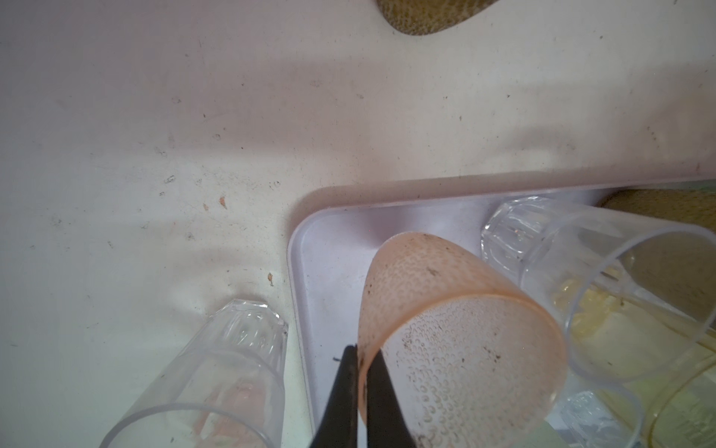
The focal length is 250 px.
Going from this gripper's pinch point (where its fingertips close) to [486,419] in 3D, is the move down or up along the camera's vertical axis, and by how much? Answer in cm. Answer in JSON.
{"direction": "down", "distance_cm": 2.5}

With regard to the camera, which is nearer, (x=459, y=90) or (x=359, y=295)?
(x=459, y=90)

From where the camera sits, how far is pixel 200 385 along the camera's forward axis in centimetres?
12.5

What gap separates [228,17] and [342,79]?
0.232 ft

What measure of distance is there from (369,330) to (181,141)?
161 mm

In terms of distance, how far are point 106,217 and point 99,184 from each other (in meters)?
0.021

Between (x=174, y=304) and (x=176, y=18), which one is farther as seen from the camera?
(x=174, y=304)

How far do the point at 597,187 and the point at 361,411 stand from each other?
0.728 ft

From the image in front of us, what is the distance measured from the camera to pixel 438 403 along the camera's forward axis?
0.361 ft

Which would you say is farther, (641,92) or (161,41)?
(641,92)

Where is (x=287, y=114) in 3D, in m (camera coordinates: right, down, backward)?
(-0.046, -0.064, -0.161)

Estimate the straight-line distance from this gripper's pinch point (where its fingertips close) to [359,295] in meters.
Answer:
0.109

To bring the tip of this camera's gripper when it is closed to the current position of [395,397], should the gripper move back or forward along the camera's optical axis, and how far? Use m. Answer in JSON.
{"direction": "back", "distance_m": 0.025}

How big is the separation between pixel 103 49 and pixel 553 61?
0.277 m

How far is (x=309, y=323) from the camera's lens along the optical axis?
205mm

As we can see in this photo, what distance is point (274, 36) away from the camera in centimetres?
14.8

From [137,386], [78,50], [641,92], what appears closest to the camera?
[78,50]

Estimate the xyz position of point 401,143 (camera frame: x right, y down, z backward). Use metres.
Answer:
(0.028, -0.049, -0.173)

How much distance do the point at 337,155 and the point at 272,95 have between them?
2.06 inches

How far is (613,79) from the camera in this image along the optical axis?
0.575ft

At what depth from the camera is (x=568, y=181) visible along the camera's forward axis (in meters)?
0.194

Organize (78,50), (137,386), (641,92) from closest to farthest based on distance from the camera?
(78,50)
(641,92)
(137,386)

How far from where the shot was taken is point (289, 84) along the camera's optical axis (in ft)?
0.512

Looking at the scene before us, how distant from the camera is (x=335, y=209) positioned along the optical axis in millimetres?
171

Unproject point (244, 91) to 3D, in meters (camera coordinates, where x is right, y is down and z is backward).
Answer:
(-0.071, -0.074, -0.155)

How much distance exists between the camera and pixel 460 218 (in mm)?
191

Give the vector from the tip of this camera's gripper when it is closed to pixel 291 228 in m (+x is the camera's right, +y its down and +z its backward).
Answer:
(-0.049, -0.045, -0.089)
